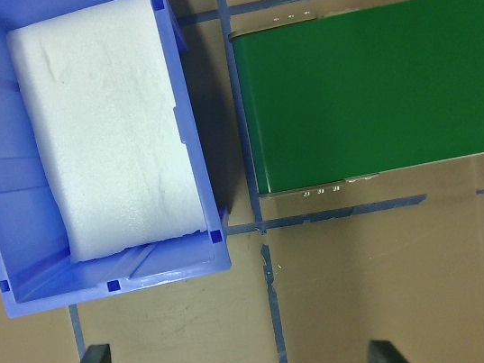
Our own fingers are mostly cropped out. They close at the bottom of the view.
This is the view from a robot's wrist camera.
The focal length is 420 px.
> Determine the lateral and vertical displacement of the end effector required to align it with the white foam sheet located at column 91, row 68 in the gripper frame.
132 mm to the left / 166 mm up.
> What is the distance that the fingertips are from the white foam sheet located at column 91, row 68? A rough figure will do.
366 mm.
